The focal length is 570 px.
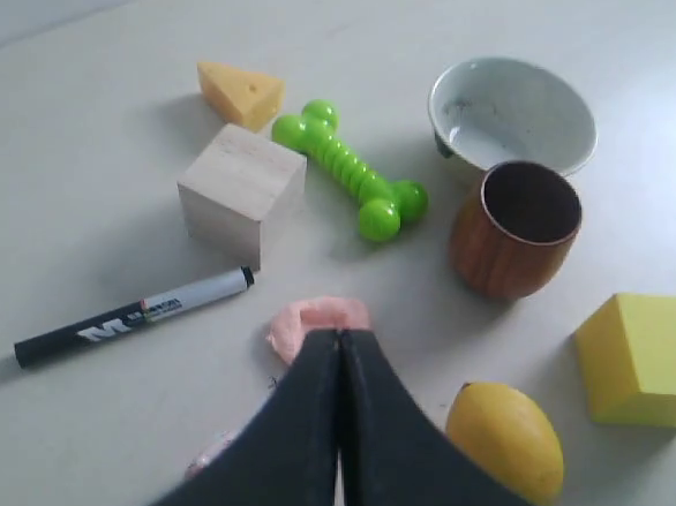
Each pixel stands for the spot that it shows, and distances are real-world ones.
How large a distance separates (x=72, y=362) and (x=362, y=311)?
0.182 metres

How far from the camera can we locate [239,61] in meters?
0.500

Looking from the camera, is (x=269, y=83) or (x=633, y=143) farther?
(x=633, y=143)

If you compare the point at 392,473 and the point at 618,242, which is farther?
the point at 618,242

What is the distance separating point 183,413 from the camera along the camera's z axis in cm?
34.5

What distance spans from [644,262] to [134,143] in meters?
0.399

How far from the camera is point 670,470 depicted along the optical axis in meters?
0.352

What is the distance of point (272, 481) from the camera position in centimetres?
6.7

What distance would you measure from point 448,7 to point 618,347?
15.21 inches

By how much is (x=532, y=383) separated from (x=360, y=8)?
1.271 feet

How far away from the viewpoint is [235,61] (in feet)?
1.641

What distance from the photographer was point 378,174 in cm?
42.4

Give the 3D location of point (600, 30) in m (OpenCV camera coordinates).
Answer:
(0.266, -0.226, 0.570)

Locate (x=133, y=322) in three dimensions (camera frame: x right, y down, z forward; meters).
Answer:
(-0.127, 0.042, 0.356)

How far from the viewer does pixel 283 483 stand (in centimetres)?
6.6

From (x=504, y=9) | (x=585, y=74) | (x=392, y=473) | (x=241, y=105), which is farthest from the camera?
(x=504, y=9)

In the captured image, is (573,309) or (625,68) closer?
(573,309)

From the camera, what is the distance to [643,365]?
0.319 m

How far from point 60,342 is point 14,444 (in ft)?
0.191

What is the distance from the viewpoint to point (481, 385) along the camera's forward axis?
12.73 inches

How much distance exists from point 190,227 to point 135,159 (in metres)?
0.087

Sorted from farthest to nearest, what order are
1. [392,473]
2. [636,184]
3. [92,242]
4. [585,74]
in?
[585,74] → [636,184] → [92,242] → [392,473]

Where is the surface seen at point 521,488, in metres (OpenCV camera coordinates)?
(0.091, 0.116, 0.290)
